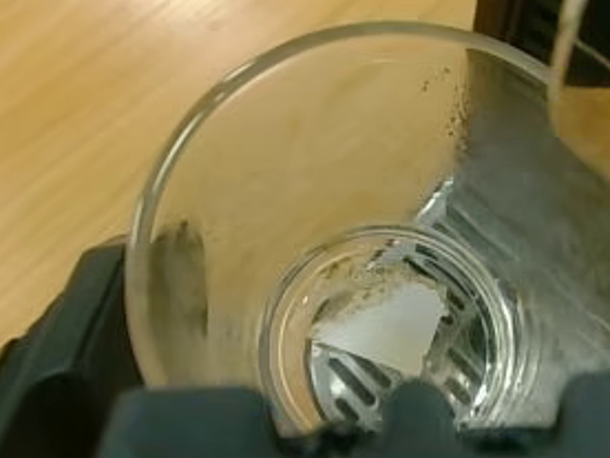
What depth would a depth sensor at the camera report for the point at x=184, y=412? Tell me briefly.

Around 0.057 metres.

Compare the depth of the point at x=18, y=1 and the point at x=71, y=255. Which is farther? Tell me briefly.

The point at x=18, y=1 is further.

Is the point at x=67, y=45 less than 0.1 metres away from where the picture was taken?

Nope.

Give me the range from the camera to the point at x=118, y=136. Tell me briefly.

Roughly 0.231 metres from the viewpoint.

I'd like the distance from the camera to the point at x=65, y=224. Tell me briefly.

Looks like 0.221 metres.

Estimate the real-world distance between the point at x=65, y=224 and the point at x=118, y=136. Tell me briefly.

~0.034 metres

